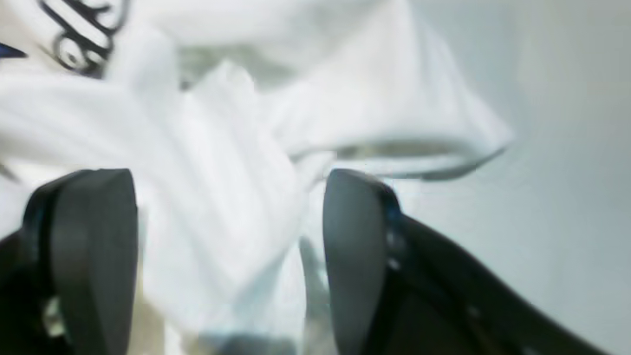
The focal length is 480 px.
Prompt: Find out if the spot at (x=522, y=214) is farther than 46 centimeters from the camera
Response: no

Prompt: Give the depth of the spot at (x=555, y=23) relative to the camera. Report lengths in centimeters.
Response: ~21.8 centimeters

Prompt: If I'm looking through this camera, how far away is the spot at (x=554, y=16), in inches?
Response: ~8.6 inches

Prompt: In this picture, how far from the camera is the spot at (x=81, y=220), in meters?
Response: ~0.079 meters

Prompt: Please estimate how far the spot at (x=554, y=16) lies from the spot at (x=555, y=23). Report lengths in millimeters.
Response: ~3 millimeters

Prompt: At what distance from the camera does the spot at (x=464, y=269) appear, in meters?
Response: ~0.079 meters

